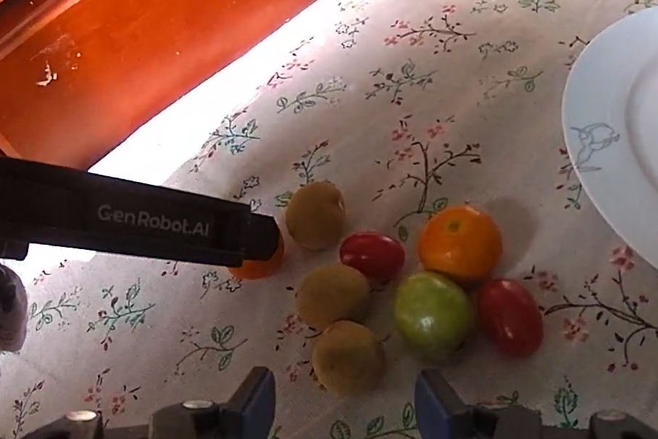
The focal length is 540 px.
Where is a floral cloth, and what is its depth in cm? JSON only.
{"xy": [413, 89], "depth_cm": 29.4}
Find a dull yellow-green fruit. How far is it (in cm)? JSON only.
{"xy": [345, 354], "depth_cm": 18.5}
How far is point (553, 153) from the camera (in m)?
0.233
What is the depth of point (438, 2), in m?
0.338
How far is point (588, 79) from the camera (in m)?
0.231
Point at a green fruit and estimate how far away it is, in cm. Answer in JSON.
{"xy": [433, 308], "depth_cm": 18.2}
